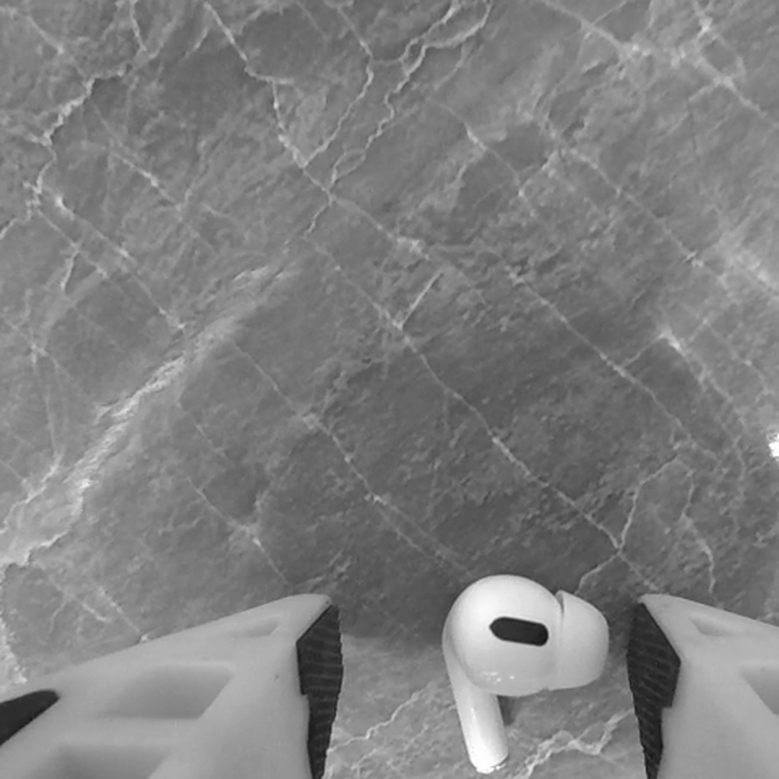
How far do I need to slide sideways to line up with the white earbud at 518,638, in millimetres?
4 mm to the right
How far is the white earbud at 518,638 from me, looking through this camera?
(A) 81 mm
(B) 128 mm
A
